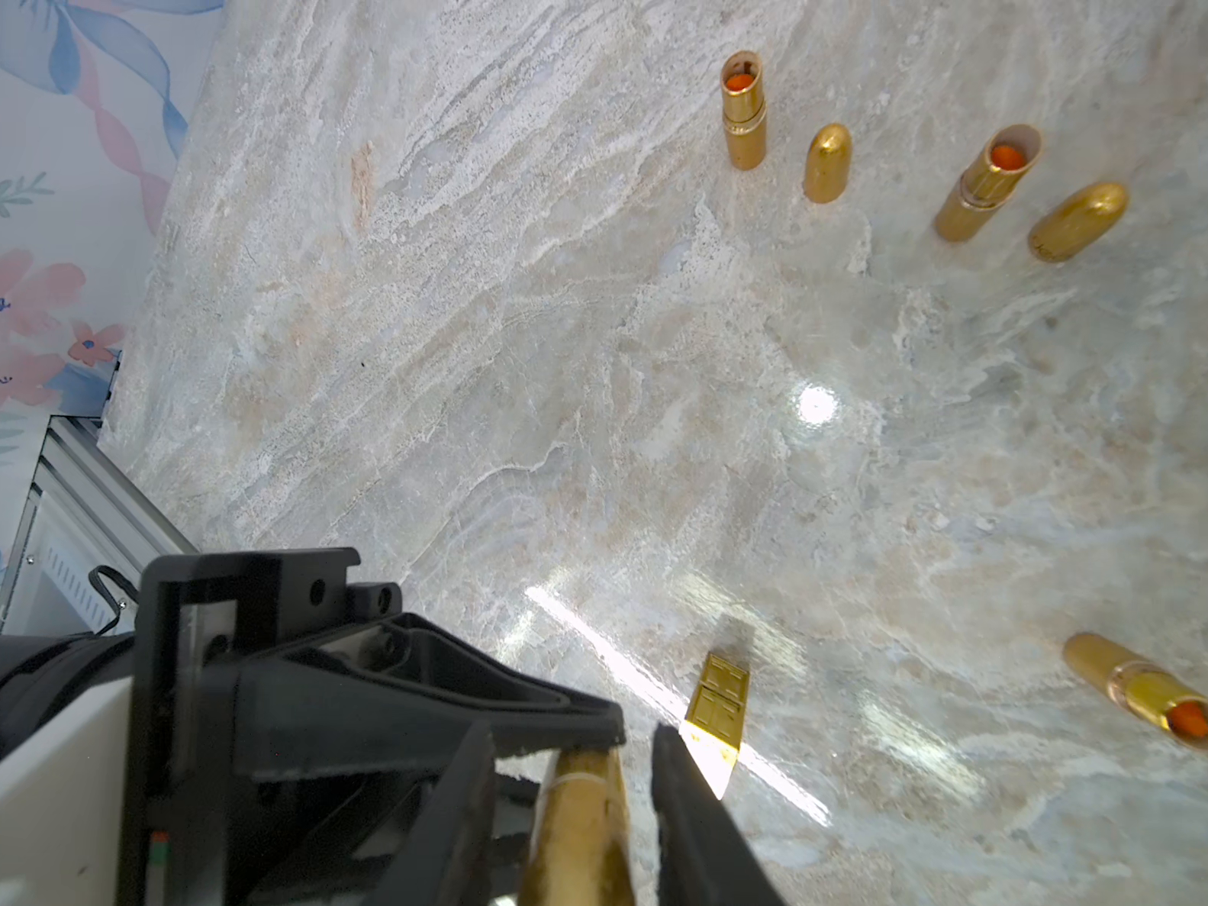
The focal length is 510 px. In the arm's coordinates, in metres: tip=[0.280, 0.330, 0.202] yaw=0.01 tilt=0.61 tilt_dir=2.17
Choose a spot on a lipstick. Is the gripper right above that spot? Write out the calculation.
Lipstick: at (577, 849)
Spot straight below the gripper: (583, 750)
Offset right in the image ≈ 0.007 m
Offset up in the image ≈ -0.004 m
Image right, in the arm's axes = (cos(yaw), sin(yaw)) = (cos(0.01), sin(0.01)) = (1.000, 0.010)
Image up, in the arm's axes = (-sin(yaw), cos(yaw)) = (-0.010, 1.000)
Move = offset right × image right + offset up × image up = 0.007 × (1.000, 0.010) + (-0.004) × (-0.010, 1.000) = (0.007, -0.004) m
Goal = tip + move = (0.280, 0.330) + (0.007, -0.004) = (0.287, 0.326) m
Distance to move = √(0.007² + (-0.004)²) = 0.008 m
Lined up (within 0.02 m)? 0.008 < 0.02, so yes
